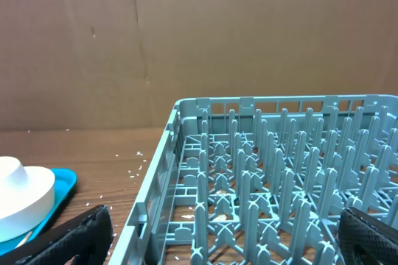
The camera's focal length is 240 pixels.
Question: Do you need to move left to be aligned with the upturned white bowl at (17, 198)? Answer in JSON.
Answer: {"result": true}

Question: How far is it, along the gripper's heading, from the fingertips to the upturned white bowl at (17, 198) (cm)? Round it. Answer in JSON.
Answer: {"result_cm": 16}

